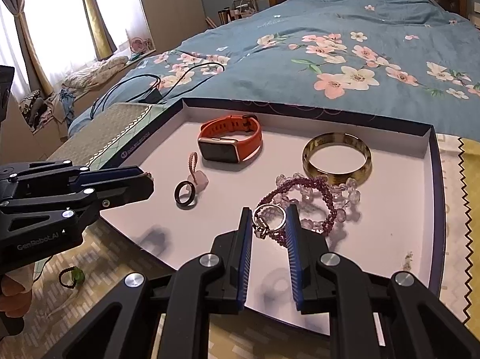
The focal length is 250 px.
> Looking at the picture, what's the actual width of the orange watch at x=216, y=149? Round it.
6 cm
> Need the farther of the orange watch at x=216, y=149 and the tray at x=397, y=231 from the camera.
the orange watch
